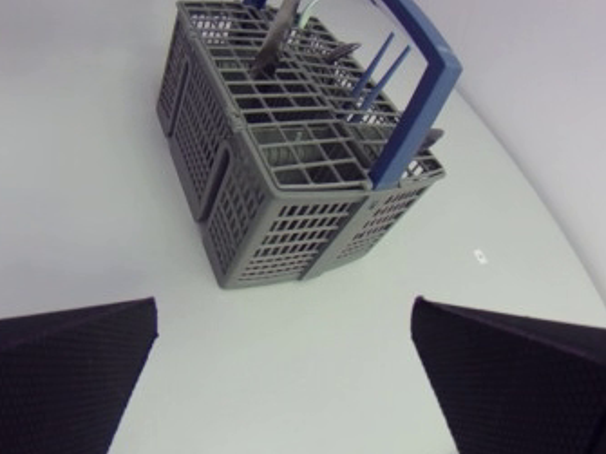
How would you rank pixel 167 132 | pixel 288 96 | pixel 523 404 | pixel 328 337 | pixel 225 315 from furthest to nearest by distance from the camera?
pixel 167 132
pixel 328 337
pixel 225 315
pixel 288 96
pixel 523 404

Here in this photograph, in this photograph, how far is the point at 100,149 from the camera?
0.326 m

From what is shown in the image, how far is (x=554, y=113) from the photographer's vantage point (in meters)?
0.588

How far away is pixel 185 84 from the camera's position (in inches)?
12.28

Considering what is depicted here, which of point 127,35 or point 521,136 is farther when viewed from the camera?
point 521,136

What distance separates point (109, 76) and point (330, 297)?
32.0cm

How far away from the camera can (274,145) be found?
23.1 cm

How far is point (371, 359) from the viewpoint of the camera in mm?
314

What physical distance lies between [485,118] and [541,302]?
40.4 cm

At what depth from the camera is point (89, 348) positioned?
0.069 meters

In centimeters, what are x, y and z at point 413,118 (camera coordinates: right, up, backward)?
(6.0, 5.8, -21.3)

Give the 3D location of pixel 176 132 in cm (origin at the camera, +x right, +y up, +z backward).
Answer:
(-11.1, 8.2, -34.2)

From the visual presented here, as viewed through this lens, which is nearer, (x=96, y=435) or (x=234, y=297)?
(x=96, y=435)

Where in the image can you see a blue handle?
[400, 47]

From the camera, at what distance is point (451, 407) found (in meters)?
0.081

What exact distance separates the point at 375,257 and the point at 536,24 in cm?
55.3

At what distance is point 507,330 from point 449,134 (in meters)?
0.595

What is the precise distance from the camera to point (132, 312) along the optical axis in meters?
0.088
